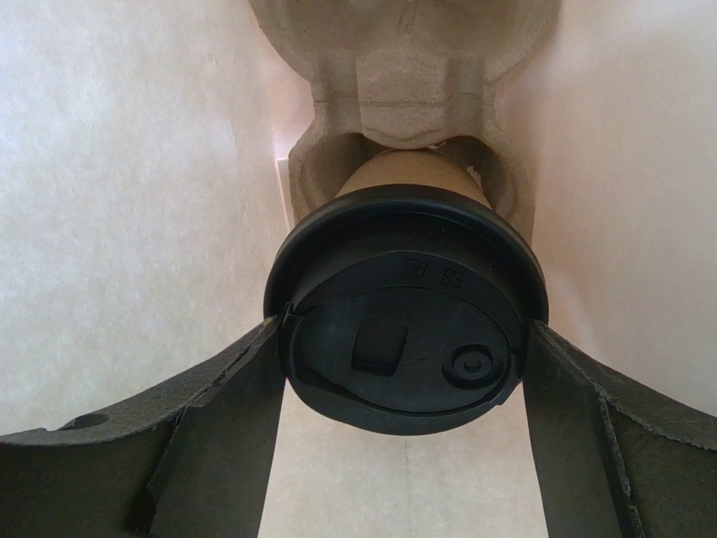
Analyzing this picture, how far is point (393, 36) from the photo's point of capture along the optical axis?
0.188 m

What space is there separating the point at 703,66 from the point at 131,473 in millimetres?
211

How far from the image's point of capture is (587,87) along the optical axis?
0.632ft

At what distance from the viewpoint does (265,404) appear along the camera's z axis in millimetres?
124

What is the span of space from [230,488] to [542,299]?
0.096 metres

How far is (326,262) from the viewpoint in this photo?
0.139m

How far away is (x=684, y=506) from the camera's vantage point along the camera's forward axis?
0.189 feet

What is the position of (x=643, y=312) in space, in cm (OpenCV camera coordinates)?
(14.1, 2.2, 22.5)

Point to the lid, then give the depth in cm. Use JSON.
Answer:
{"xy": [402, 281], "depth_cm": 13.0}

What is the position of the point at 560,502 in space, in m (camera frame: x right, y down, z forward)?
(0.047, 0.054, 0.106)

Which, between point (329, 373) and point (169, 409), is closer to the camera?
point (169, 409)

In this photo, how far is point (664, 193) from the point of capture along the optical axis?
0.194 metres

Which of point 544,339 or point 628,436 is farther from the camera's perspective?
point 544,339

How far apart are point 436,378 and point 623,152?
0.439 ft

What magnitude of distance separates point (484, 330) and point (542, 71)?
13.0 cm

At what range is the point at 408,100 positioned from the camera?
0.193 meters

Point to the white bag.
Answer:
(72, 225)

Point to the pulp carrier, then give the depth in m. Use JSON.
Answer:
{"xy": [414, 90], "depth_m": 0.190}

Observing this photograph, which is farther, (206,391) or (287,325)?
(287,325)

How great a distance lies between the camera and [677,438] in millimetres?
62
